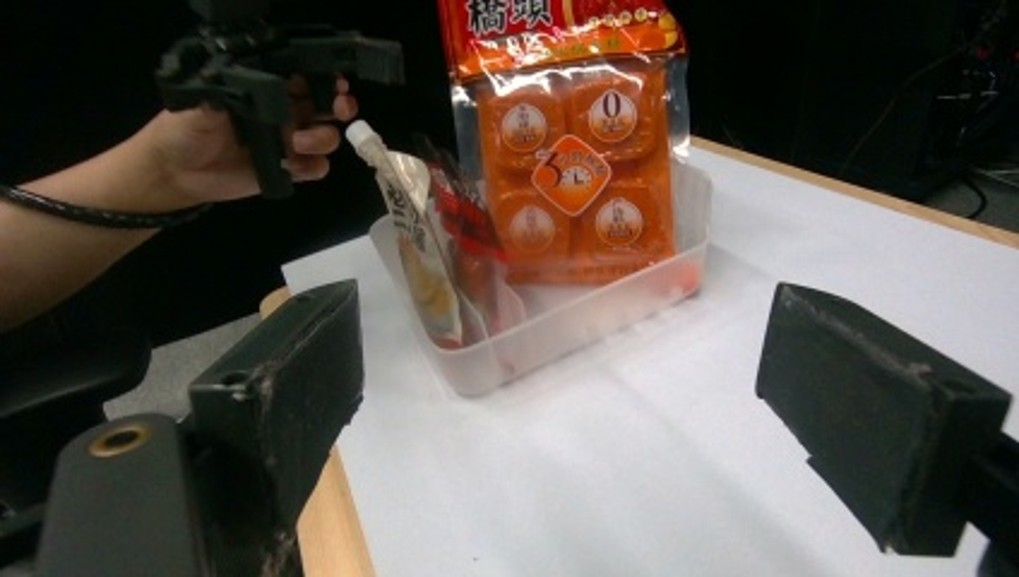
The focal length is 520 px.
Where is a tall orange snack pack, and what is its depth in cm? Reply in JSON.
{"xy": [568, 66], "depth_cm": 39.6}
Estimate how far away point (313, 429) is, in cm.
7.0
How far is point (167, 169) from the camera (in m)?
0.37
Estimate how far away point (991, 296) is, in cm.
35.6
